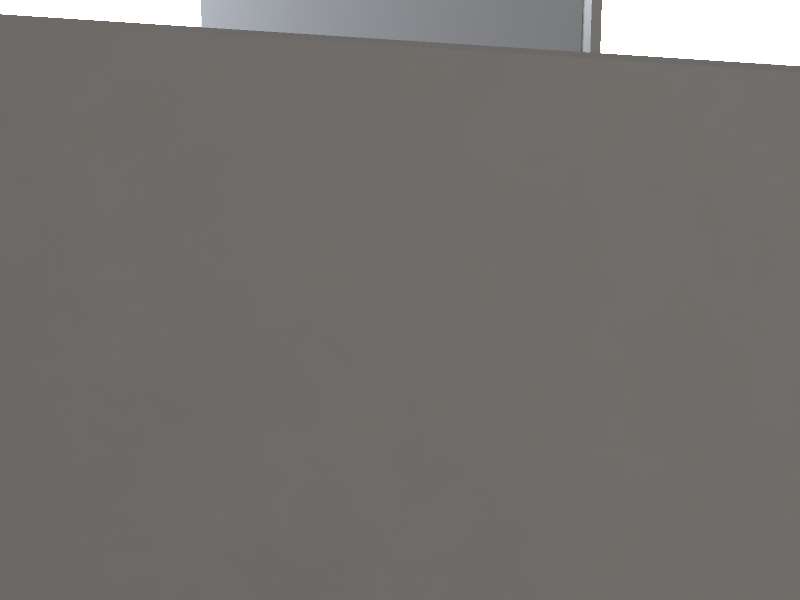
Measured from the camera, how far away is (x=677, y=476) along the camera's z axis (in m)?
1.36

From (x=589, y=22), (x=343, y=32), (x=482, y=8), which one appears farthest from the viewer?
(x=343, y=32)

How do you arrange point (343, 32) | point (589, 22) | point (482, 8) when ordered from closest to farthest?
point (589, 22) → point (482, 8) → point (343, 32)

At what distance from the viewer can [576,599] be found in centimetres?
141.1

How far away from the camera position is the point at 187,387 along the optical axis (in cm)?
146.5

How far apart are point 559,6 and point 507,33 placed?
0.209 feet

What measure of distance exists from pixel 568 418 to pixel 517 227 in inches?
5.06

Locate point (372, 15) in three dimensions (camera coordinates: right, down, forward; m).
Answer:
(-0.020, -0.209, 1.580)

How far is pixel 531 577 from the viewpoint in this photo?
1.42 m

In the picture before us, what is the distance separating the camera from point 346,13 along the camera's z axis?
1.61 meters

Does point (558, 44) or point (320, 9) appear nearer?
point (558, 44)

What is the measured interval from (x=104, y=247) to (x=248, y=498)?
198 millimetres

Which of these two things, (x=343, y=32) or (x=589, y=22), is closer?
(x=589, y=22)

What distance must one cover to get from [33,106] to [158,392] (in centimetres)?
21.2

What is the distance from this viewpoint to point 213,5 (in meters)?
1.80

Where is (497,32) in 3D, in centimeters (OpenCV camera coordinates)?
(6.5, -18.0, 144.3)

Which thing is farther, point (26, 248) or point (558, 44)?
point (26, 248)

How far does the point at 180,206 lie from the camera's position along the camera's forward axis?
1429 millimetres

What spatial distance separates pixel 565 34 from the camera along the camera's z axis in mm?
1377

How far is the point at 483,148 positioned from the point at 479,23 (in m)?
0.15

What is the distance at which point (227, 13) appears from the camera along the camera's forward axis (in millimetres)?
1780

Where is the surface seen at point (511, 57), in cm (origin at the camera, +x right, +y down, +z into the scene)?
(6.9, -15.0, 132.5)

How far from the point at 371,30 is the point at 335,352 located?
0.939 ft
